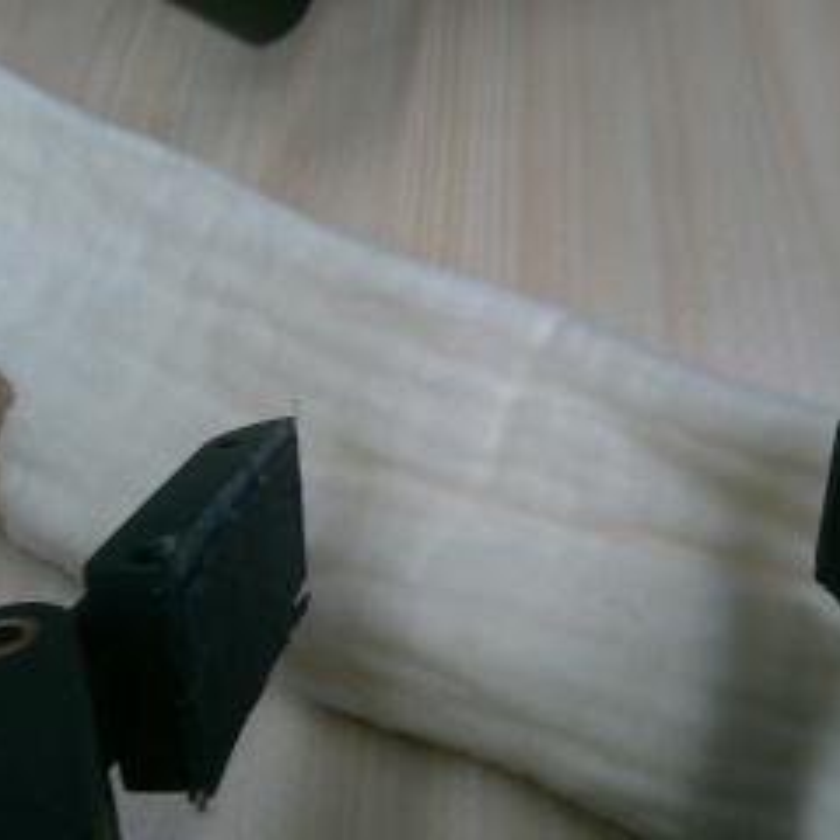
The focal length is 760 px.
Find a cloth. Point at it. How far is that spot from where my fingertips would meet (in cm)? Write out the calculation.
Where the fingertips would meet: pixel (561, 470), depth: about 11.4 cm
Cloth: pixel (50, 306), depth: about 13.7 cm
Forward = object depth - fingertip depth = 13.7 - 11.4 = 2.3 cm
Right of the fingertips: about -9.0 cm
Down from the fingertips: about -2.8 cm
Distance = sqrt(forward^2 + right^2 + down^2) = sqrt(2.3^2 + (-9.0)^2 + (-2.8)^2) = 9.7 cm
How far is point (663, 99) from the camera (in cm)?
17.1
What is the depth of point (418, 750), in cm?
10.9
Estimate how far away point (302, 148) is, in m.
0.160
